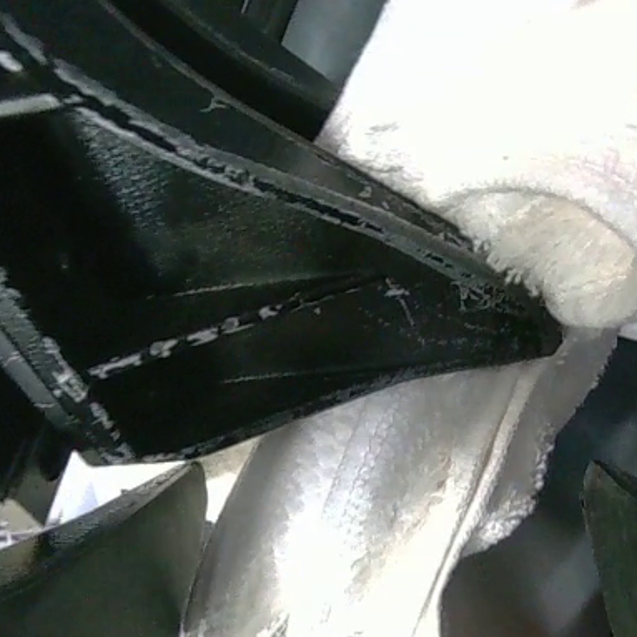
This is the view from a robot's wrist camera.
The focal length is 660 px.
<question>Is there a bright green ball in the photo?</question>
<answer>No, there is no bright green ball in view.</answer>
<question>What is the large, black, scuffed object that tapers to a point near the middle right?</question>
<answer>a gripper finger</answer>
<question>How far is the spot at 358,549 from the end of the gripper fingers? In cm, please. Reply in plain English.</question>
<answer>Close to 2.2 centimeters.</answer>
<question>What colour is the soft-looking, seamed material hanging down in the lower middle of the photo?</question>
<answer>whitish silver-grey</answer>
